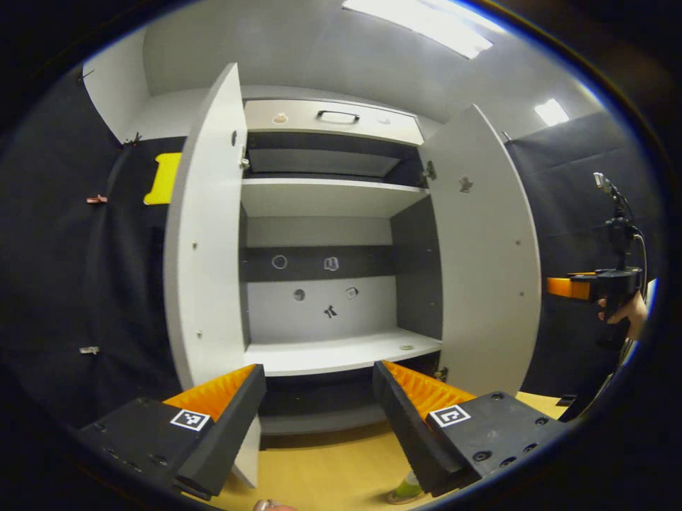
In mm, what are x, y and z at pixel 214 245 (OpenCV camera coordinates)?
(-167, -16, 266)

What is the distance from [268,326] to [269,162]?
607mm

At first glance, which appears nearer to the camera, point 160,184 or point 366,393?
point 366,393

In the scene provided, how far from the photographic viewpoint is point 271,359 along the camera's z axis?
0.46m

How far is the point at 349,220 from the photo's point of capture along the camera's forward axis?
78.3 centimetres

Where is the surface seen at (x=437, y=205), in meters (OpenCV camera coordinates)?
(0.255, -0.148, 0.548)

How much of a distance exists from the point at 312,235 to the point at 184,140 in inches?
33.63

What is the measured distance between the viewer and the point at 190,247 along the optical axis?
179 millimetres

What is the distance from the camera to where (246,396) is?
0.314ft

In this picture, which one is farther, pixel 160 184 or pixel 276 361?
pixel 160 184

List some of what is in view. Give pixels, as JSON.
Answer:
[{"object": "counter", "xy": [323, 469]}]

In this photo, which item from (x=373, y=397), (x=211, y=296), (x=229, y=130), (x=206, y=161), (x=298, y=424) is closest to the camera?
(x=206, y=161)

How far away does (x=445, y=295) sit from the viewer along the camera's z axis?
52.1 centimetres

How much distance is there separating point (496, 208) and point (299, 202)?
0.50 m

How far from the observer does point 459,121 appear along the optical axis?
40.4 cm

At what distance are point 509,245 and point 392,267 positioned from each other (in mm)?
492

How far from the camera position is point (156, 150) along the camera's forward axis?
0.70m

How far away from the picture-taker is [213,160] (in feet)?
0.78
